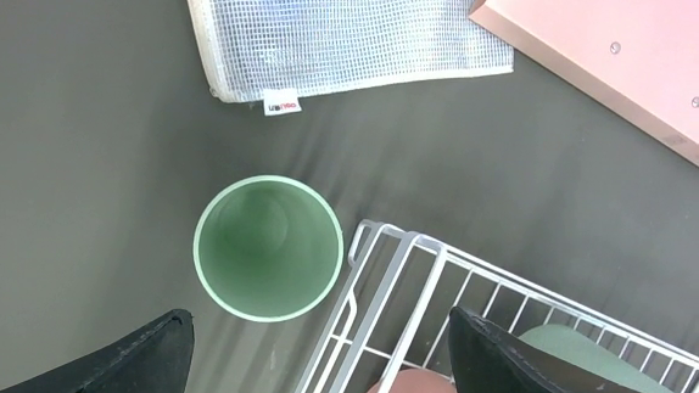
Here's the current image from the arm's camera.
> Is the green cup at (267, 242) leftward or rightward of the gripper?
left
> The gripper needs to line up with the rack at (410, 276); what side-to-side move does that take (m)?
0.074 meters to the right
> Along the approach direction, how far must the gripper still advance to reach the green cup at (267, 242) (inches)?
6.1 inches
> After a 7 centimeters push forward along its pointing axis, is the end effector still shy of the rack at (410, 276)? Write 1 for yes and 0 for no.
1
